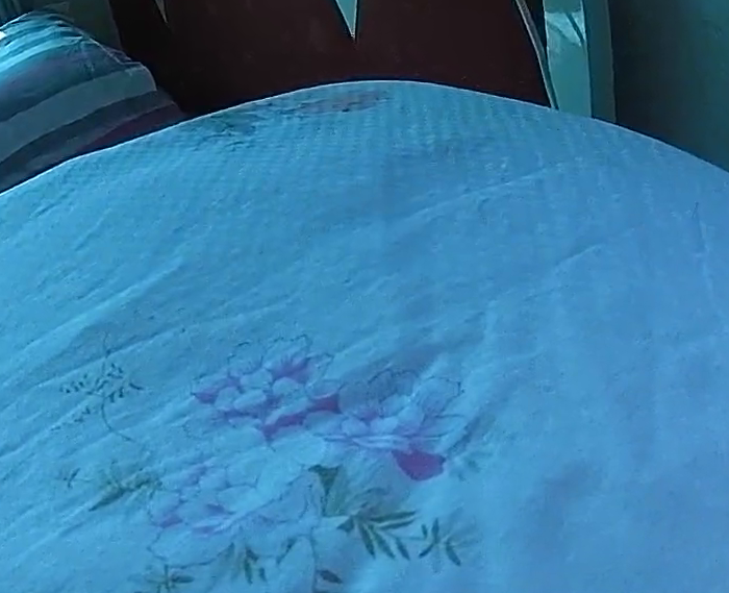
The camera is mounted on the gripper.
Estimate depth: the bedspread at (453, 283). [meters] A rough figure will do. 0.29m.
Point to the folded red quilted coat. Folded red quilted coat not found.
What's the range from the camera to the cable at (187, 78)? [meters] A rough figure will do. Not in the image.
